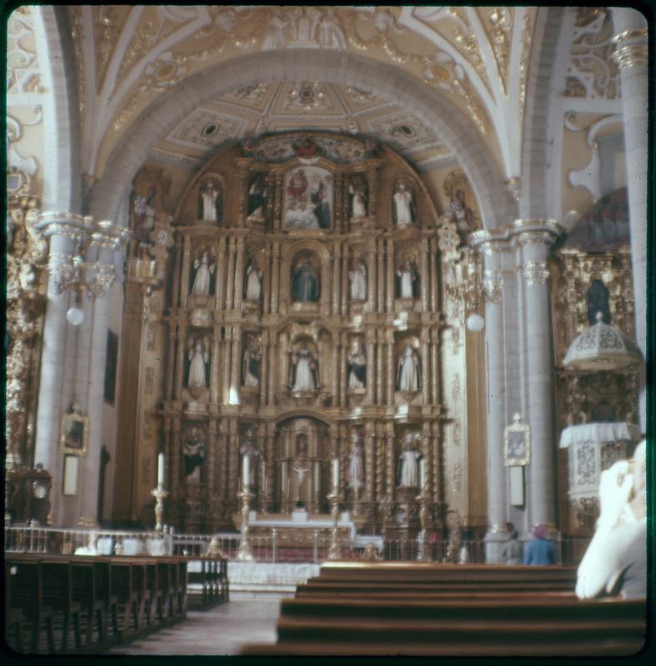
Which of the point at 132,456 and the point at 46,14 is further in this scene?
the point at 132,456

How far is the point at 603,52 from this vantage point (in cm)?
1509

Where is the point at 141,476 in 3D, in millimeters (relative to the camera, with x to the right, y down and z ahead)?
(-4222, 3259, 20266)

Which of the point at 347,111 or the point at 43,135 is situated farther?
the point at 347,111

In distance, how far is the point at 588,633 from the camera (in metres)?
3.67

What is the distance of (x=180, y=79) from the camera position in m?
17.3

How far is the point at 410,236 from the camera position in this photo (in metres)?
22.1

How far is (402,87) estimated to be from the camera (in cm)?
1744

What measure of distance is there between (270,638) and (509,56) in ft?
37.3

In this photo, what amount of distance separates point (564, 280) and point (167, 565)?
9.09m

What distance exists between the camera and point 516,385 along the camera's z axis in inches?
614

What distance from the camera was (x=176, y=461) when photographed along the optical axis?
20.8 meters

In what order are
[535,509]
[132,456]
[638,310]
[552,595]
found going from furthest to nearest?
[132,456] → [535,509] → [638,310] → [552,595]

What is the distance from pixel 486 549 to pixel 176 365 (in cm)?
924

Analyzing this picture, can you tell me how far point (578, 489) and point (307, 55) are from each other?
32.9ft

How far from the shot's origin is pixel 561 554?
1462cm

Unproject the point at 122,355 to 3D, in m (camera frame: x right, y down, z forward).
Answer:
(-4.67, 0.50, 20.31)

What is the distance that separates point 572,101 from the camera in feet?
50.5

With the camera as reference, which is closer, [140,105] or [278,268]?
[140,105]

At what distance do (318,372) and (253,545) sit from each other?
4.86m

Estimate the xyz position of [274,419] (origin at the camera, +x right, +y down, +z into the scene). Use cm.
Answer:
(-130, 210, 2159)

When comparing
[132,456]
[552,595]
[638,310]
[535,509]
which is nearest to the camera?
[552,595]

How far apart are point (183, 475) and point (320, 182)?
320 inches
